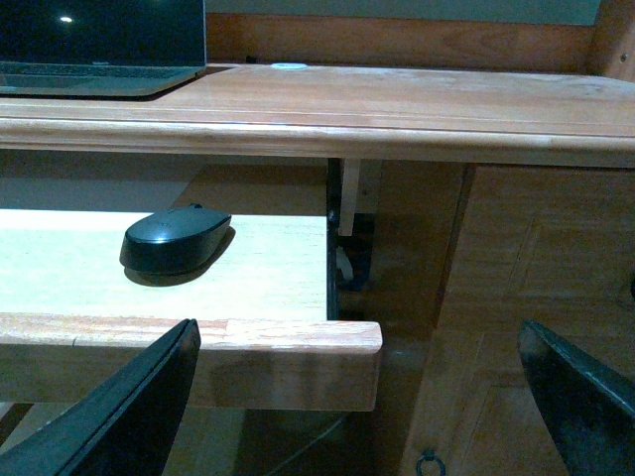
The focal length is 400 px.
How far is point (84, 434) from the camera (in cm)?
6.4
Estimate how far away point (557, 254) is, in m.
0.39
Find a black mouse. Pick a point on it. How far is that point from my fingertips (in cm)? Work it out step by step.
Where the fingertips would meet: at (349, 331), depth ~ 10.0 cm
Black mouse: at (175, 240), depth ~ 26.2 cm
Forward = object depth - fingertip depth = 26.2 - 10.0 = 16.2 cm
Right of the fingertips ~ -10.3 cm
Down from the fingertips ~ -2.4 cm
Total distance = sqrt(forward**2 + right**2 + down**2) = sqrt(16.2**2 + (-10.3)**2 + (-2.4)**2) = 19.3 cm
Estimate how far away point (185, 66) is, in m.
0.57
